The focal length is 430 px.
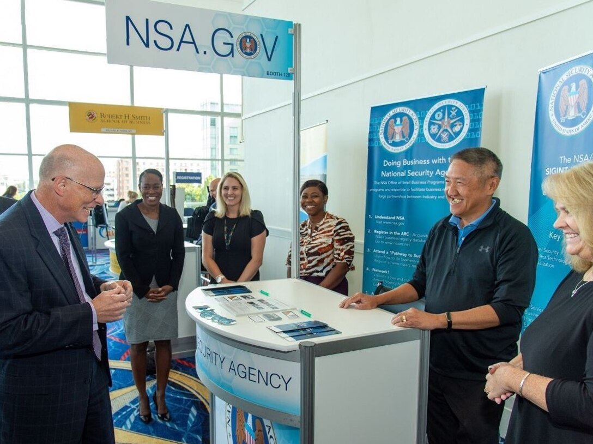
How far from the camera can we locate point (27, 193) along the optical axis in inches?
61.7

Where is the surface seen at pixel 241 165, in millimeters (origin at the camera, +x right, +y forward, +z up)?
(-1545, 11953, 1590)

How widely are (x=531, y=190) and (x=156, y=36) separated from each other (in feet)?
7.17

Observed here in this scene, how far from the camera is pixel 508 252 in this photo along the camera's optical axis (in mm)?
1582

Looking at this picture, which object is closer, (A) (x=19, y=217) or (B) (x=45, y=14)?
(A) (x=19, y=217)

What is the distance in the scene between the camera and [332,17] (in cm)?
444

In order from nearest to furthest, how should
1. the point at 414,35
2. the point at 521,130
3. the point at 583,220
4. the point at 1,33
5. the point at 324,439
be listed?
1. the point at 583,220
2. the point at 324,439
3. the point at 521,130
4. the point at 414,35
5. the point at 1,33

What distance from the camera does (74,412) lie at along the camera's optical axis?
5.05 feet

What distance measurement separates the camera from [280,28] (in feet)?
8.36

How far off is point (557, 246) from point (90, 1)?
414 inches

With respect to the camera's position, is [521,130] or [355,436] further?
[521,130]

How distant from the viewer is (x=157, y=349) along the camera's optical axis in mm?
2982

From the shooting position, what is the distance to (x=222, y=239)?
9.21 feet

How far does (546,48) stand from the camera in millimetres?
2459

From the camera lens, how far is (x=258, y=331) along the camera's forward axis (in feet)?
5.06

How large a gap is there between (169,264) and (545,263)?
2.30 m

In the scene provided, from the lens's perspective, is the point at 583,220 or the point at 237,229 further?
the point at 237,229

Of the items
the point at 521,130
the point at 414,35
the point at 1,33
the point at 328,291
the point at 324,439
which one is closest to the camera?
the point at 324,439

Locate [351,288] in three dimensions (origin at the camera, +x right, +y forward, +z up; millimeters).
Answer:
(554, 4285, -668)

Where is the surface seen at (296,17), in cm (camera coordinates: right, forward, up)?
(0, 518, 247)

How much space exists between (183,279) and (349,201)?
1726mm

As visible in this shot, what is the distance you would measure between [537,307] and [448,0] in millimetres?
2184

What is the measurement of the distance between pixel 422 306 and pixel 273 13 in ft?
16.0
